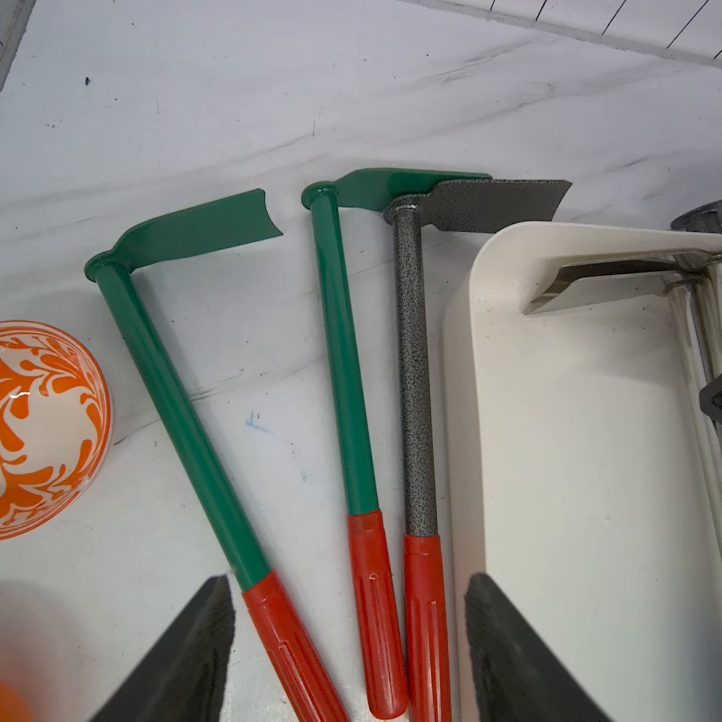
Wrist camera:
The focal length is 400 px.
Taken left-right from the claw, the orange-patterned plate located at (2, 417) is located twenty-one centimetres left.
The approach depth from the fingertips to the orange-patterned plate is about fifteen centimetres.
